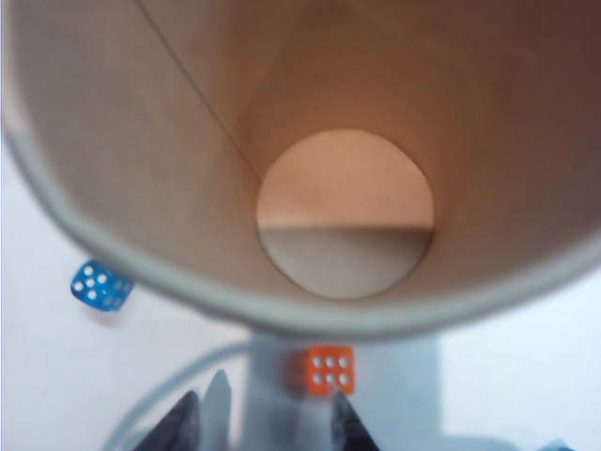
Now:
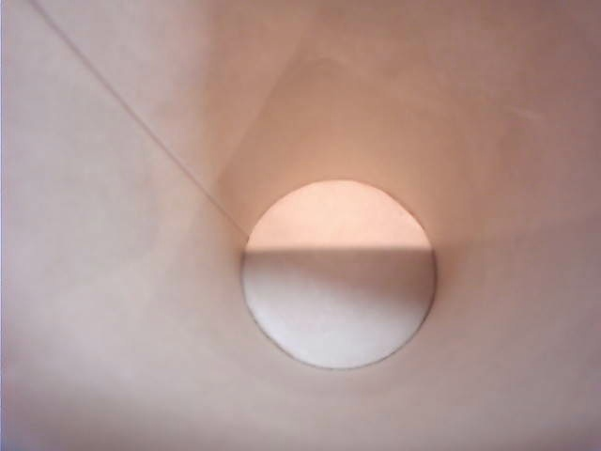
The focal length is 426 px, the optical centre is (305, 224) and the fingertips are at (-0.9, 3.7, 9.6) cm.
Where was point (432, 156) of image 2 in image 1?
[436, 101]
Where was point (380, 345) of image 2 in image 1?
[380, 280]
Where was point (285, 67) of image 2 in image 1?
[304, 10]
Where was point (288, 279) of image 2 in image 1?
[298, 221]
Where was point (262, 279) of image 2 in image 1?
[274, 220]
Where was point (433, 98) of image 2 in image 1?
[440, 42]
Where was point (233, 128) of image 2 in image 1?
[254, 69]
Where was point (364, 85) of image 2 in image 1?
[377, 30]
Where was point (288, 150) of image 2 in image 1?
[302, 96]
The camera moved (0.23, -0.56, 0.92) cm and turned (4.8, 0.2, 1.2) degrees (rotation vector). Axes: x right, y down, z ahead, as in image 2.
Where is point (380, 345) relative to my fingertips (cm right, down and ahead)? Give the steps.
Same point in image 1: (380, 280)
Lens distortion: small
With the camera's turn undone = (380, 280) rotated by (-4.8, -0.2, -1.2) degrees = (381, 315)
Disparity in y = 315 - 345 = -30 px
Pixels from centre = 315 - 224 = 91 px
Depth = (focal length × move down - pixels from centre × move ahead) / disparity = (426 × (-0.56) - 91 × 0.92) / (-30) = (-238.56 - 83.72) / (-30) = -322.28 / (-30) = 10.7 cm
Right of the camera = (x - centre x) × depth / focal length = (380 - 305) × 10.7 / 426 = 1.9 cm
Down from the camera = (y - centre y) × depth / focal length = (345 - 224) × 10.7 / 426 = 3.0 cm
Offset = (right, down, depth) - fingertips = (1.9, 3.0, 10.7) - (-0.9, 3.7, 9.6) = (2.8, -0.7, 1.1) cm
Between the fingers? maybe
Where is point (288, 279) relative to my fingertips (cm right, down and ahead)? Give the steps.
Same point in image 1: (298, 221)
Lens distortion: small
With the camera's turn undone = (298, 221) rotated by (-4.8, -0.2, -1.2) degrees = (297, 257)
Disparity in y = 257 - 279 = -22 px
Pixels from centre = 257 - 224 = 33 px
Depth = (focal length × move down - pixels from centre × move ahead) / disparity = (426 × (-0.56) - 33 × 0.92) / (-22) = (-238.56 - 30.36) / (-22) = -268.92 / (-22) = 12.2 cm
Right of the camera = (x - centre x) × depth / focal length = (288 - 305) × 12.2 / 426 = -0.5 cm
Down from the camera = (y - centre y) × depth / focal length = (279 - 224) × 12.2 / 426 = 1.6 cm
Offset = (right, down, depth) - fingertips = (-0.5, 1.6, 12.2) - (-0.9, 3.7, 9.6) = (0.4, -2.1, 2.6) cm
Between the fingers? no
